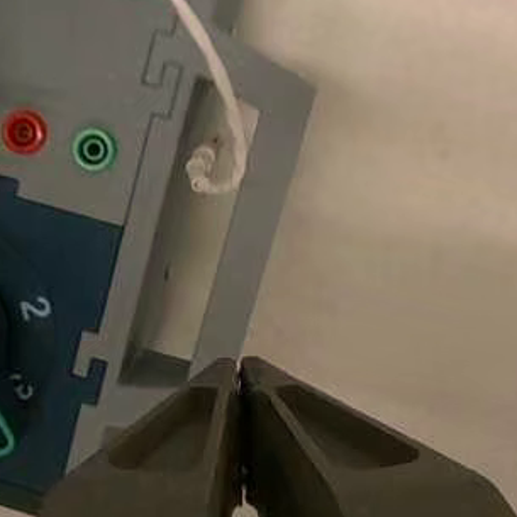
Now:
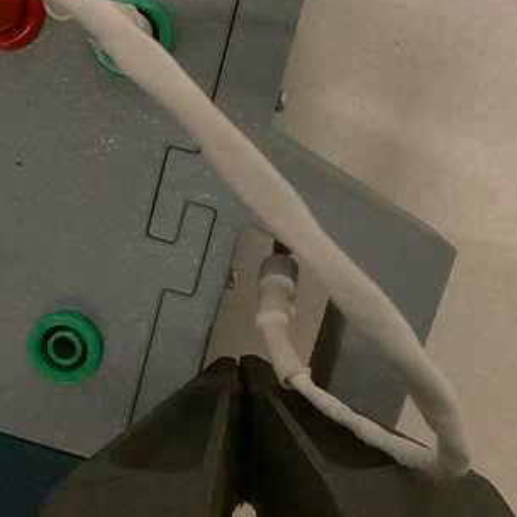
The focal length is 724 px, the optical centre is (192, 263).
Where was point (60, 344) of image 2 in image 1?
[91, 147]
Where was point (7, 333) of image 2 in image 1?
[60, 141]
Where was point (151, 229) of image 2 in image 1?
[145, 78]
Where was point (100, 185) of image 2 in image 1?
[117, 53]
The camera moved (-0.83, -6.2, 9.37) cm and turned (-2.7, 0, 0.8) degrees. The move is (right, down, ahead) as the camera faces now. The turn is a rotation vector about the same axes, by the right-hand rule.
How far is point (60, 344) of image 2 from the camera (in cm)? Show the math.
In image 1: (91, 147)
Lens distortion: small
Corrected for the turn = (91, 147) rotated by (2.7, 0, -0.8) degrees = (88, 113)
Shift in y = 113 - 344 = -231 px
Pixels from centre = 113 - 263 = -150 px
Depth = (focal length * move down - pixels from centre * move ahead) / shift = (724 * (-6.2) - (-150) * 9.37) / (-231) = (-4488.8 - (-1405.5)) / (-231) = -3083.3 / (-231) = 13.3 cm
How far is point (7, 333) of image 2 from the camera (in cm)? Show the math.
In image 1: (60, 141)
Lens distortion: small
Corrected for the turn = (60, 141) rotated by (2.7, 0, -0.8) degrees = (57, 107)
Shift in y = 107 - 333 = -226 px
Pixels from centre = 107 - 263 = -156 px
Depth = (focal length * move down - pixels from centre * move ahead) / shift = (724 * (-6.2) - (-156) * 9.37) / (-226) = (-4488.8 - (-1461.72)) / (-226) = -3027.08 / (-226) = 13.4 cm
